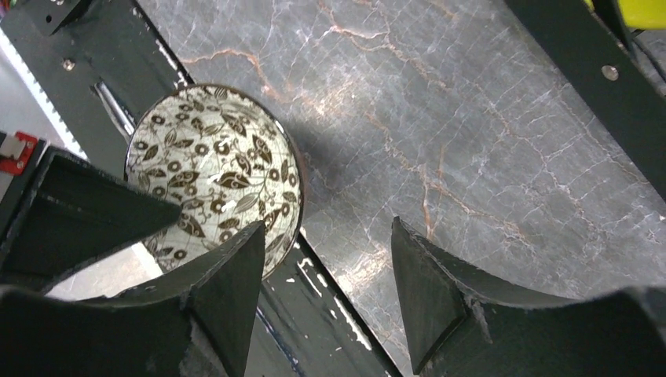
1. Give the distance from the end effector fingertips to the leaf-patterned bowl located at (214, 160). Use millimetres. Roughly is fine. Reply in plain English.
I'd put it at 116 millimetres.
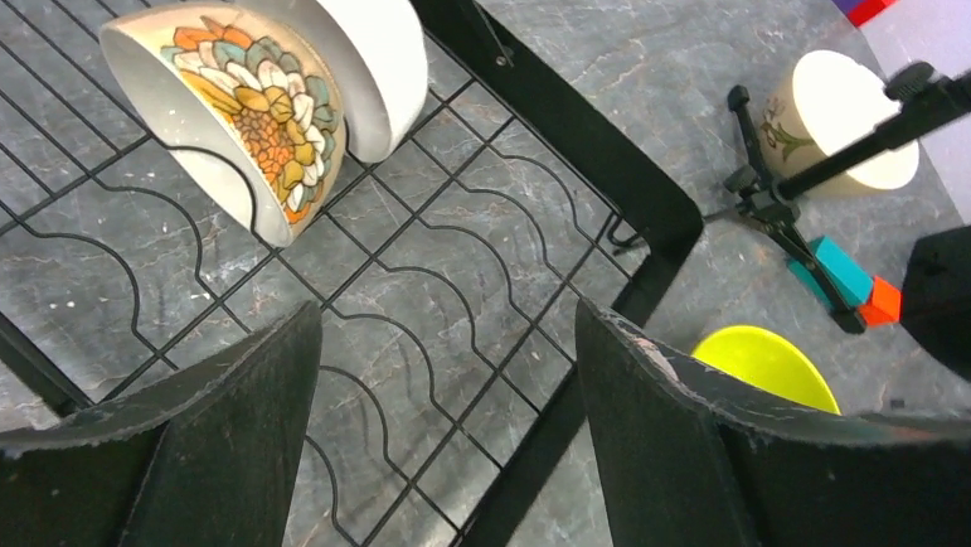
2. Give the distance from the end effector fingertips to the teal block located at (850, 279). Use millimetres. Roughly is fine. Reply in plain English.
I'd put it at 379 millimetres.
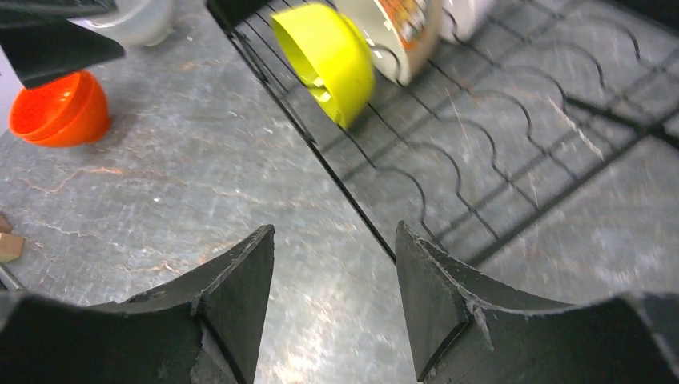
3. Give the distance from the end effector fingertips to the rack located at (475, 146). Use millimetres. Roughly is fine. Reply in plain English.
I'd put it at 206 millimetres.
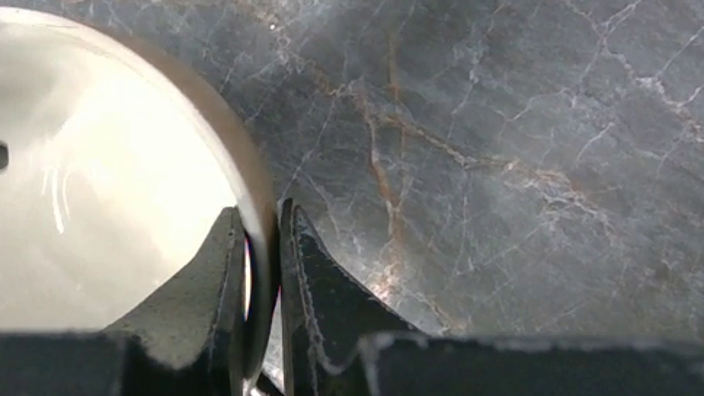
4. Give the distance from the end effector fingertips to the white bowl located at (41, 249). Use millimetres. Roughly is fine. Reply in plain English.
I'd put it at 76 millimetres.
